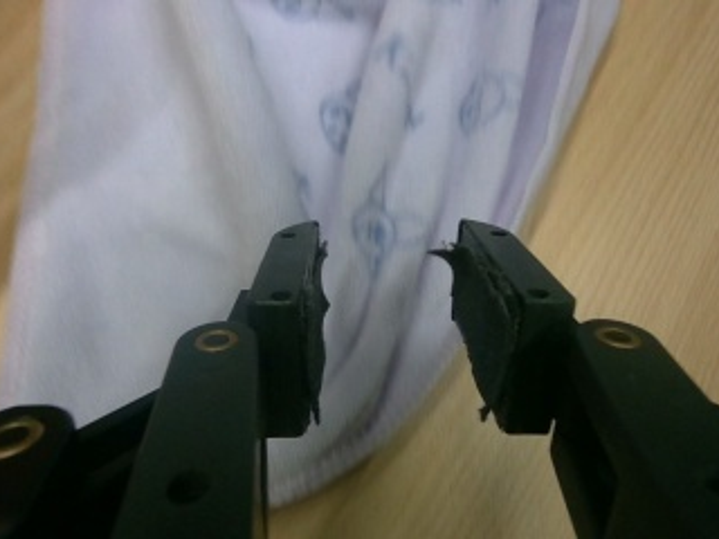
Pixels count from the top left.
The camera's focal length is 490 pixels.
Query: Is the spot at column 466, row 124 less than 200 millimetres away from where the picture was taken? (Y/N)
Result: Y
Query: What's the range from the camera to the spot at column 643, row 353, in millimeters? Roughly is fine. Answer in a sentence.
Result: The z-distance from the camera to the spot at column 643, row 353 is 69 millimetres.
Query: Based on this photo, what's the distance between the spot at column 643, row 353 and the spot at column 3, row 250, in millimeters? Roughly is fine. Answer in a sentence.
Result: The spot at column 643, row 353 and the spot at column 3, row 250 sit about 147 millimetres from each other.
